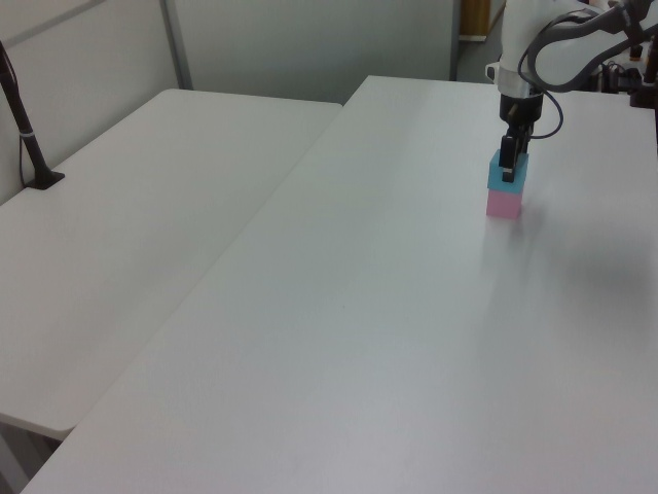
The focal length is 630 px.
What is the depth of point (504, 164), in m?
1.167
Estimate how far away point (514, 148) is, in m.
1.143
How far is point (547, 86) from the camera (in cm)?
99.0
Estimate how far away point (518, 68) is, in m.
1.080
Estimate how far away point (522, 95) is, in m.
1.106
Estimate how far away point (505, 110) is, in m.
1.150
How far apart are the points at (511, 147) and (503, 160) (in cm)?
2.8
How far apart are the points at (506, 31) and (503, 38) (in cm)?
1.7
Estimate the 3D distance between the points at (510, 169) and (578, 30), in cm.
31.3
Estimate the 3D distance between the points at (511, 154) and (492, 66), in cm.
16.8
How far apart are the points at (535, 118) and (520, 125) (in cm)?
2.8
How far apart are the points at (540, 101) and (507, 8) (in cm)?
17.9
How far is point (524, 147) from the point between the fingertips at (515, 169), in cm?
5.1
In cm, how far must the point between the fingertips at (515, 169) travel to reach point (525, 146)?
5.3
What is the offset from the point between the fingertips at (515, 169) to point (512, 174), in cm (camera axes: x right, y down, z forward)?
-2.0, 1.6, -4.8
